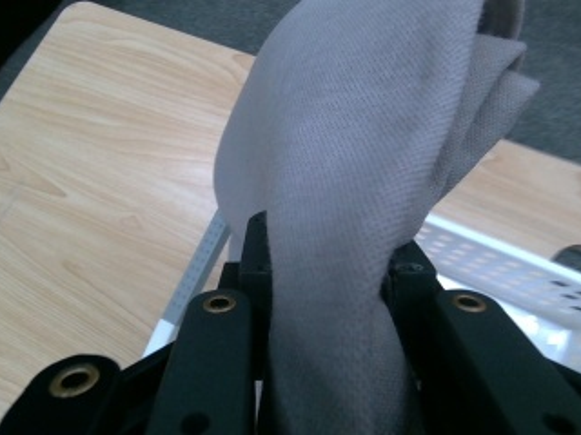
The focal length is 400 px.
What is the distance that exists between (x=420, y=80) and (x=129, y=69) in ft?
1.258

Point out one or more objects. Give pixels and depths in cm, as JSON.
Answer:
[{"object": "cloth", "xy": [367, 154], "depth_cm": 7.8}, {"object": "basket", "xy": [574, 299], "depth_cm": 24.5}]

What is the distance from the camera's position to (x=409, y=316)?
0.079 metres

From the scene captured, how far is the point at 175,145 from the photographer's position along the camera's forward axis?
0.362m

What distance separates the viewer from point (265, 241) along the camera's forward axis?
0.092m

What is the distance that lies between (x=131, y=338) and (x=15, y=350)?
0.349ft

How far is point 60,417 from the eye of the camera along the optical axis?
5.1 cm

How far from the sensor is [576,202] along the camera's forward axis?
0.994 feet

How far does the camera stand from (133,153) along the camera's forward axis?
14.42 inches

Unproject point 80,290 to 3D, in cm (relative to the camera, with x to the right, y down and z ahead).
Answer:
(-18.1, 6.4, 33.9)

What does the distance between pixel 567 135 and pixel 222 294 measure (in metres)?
1.134

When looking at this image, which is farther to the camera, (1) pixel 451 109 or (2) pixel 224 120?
(2) pixel 224 120

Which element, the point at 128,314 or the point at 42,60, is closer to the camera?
the point at 128,314

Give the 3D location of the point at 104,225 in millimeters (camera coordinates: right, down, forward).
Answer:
(-166, 7, 351)

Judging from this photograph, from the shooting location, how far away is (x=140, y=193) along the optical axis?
1.163ft

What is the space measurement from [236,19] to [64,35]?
2.760ft

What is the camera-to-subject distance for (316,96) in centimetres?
8.8

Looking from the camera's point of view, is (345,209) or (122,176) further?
(122,176)
